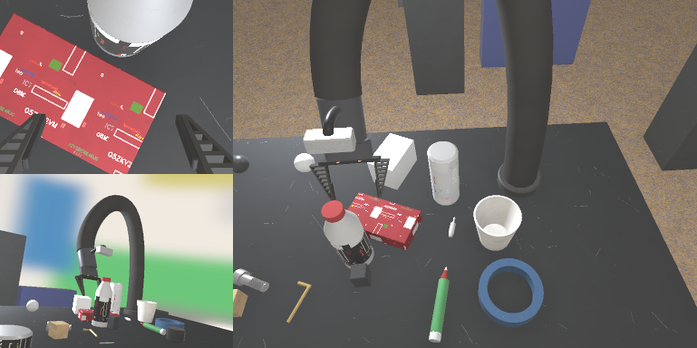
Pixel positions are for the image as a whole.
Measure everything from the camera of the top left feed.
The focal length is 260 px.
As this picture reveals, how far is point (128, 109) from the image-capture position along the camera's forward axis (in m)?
0.198

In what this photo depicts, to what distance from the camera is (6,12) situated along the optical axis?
21.7cm

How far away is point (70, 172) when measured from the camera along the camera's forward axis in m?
0.226

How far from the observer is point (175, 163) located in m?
0.232

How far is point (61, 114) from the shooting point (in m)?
0.195
